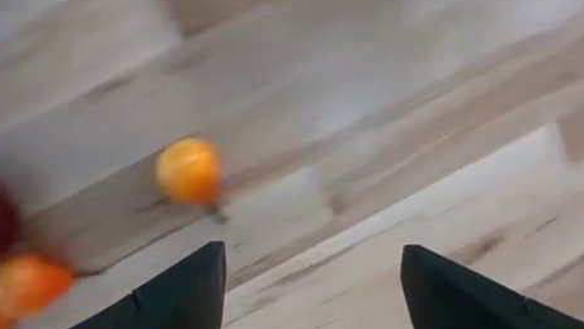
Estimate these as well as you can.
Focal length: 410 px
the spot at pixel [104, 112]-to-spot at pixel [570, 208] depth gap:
49 millimeters
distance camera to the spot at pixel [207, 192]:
210 millimeters
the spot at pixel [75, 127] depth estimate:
211 millimeters
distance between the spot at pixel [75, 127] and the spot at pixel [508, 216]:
255 millimeters
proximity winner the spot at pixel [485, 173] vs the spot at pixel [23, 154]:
the spot at pixel [23, 154]
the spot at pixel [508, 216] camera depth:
256 millimeters
